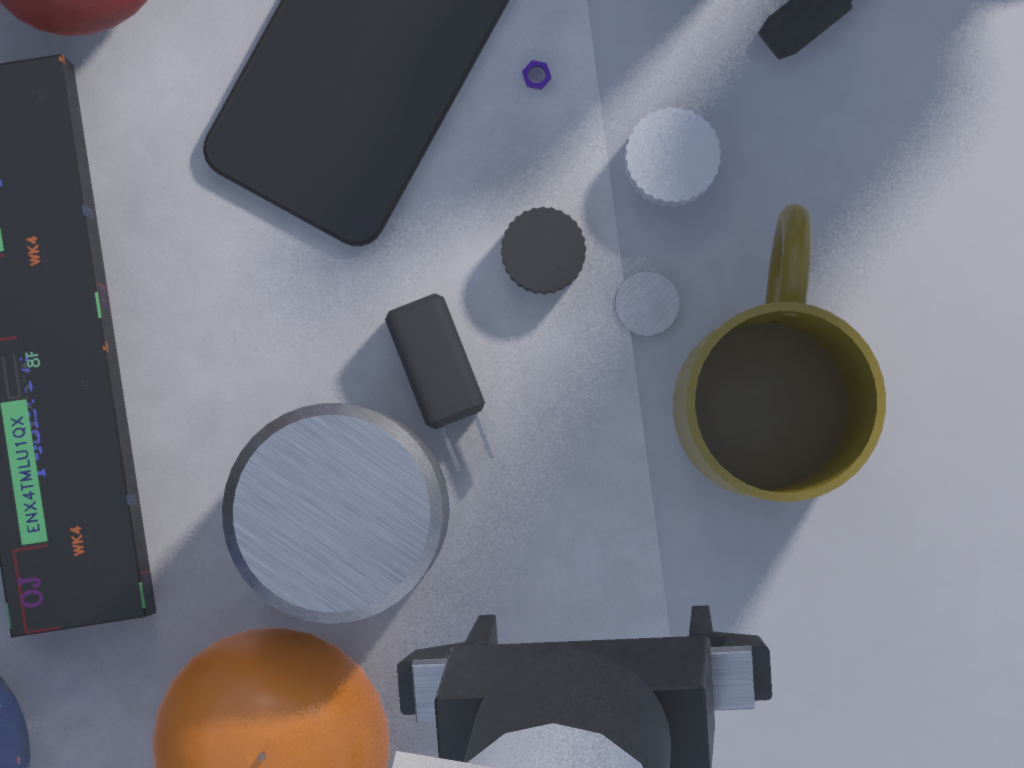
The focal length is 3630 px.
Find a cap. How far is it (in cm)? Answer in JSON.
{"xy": [543, 250], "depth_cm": 130.3}
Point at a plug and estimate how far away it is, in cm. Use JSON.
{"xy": [436, 365], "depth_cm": 129.6}
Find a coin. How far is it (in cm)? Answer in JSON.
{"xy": [647, 303], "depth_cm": 132.2}
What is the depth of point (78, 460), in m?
1.29
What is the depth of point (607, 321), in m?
1.32
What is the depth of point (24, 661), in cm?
132.2
